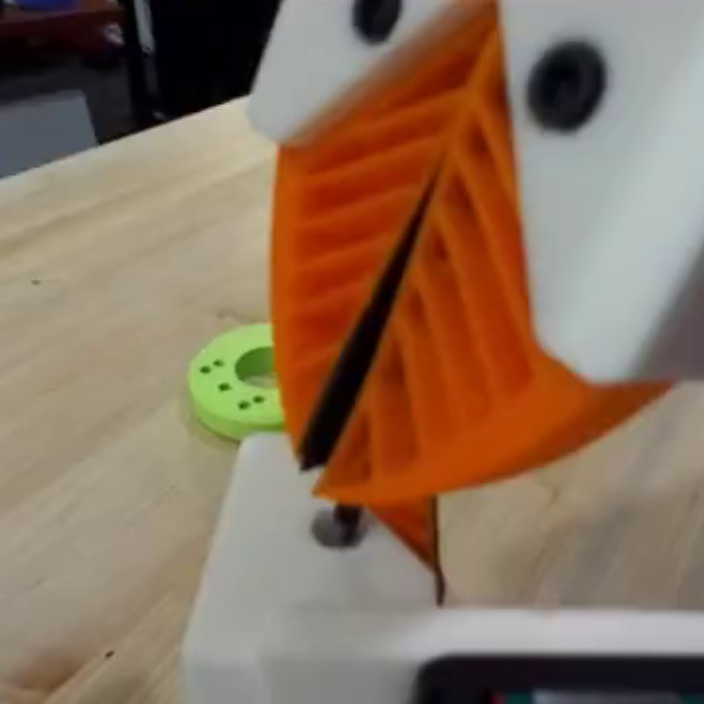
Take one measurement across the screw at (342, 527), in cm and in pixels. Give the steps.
Real size ~ 1.0 cm
Edge pixels: (312, 525), (367, 530)
Size in pixels = sqrt((367 - 312)**2 + (530 - 525)**2) = 55 px
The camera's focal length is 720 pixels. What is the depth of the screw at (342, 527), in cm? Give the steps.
Distance from the camera = focal length * real size / size in pixels = 720 * 1.0 / 55 = 13.1 cm
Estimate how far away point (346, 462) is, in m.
0.107
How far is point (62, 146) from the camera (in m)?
1.499
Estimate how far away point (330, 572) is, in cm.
11.8
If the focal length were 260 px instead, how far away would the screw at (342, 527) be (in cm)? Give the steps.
Distance from the camera = focal length * real size / size in pixels = 260 * 1.0 / 55 = 4.7 cm
